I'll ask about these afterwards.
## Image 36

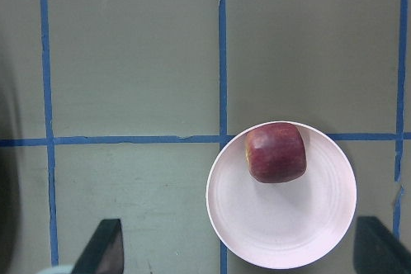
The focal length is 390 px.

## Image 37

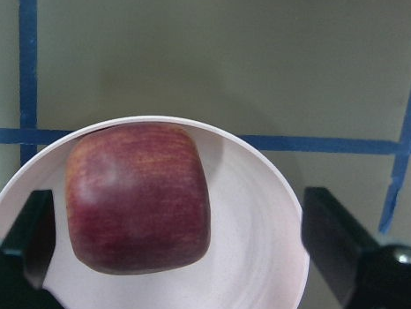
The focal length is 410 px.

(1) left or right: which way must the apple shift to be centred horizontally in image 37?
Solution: right
